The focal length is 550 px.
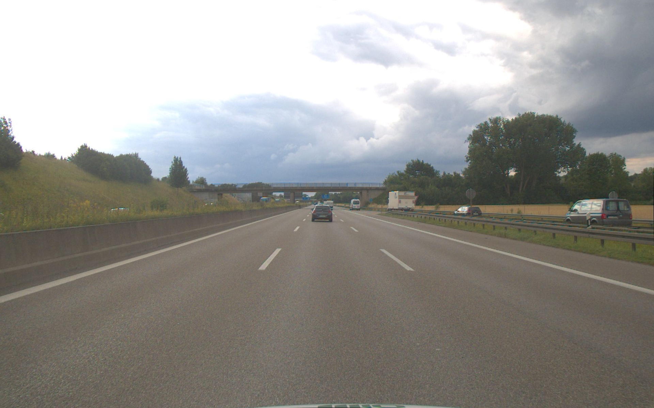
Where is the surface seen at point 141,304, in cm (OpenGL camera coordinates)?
(-289, -150, -832)

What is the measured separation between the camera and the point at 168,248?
19025mm

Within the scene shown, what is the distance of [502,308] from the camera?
8.21m

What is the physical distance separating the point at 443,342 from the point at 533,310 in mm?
2651

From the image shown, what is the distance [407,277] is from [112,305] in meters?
5.94

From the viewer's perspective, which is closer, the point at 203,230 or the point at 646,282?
the point at 646,282

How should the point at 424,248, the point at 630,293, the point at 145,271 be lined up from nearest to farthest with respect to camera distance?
the point at 630,293, the point at 145,271, the point at 424,248

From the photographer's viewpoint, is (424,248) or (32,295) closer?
(32,295)

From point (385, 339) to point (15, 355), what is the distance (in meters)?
3.87

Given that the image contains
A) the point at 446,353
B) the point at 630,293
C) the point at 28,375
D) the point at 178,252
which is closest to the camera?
the point at 28,375

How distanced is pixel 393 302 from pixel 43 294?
587 cm

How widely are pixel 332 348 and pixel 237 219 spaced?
3312 centimetres

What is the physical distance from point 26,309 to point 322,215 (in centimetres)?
3699

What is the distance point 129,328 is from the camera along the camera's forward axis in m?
6.79

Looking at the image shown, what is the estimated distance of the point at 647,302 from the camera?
9021 millimetres

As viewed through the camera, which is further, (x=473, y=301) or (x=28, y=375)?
(x=473, y=301)

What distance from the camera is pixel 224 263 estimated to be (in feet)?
47.0

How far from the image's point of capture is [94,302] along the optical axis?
8.56 metres

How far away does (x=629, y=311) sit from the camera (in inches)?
317

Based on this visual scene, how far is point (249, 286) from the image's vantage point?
10250 mm

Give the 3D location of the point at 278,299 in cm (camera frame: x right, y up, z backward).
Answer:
(-88, -152, -889)

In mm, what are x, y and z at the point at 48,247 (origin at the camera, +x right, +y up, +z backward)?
(-5940, -940, -11526)

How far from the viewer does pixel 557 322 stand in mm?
7312
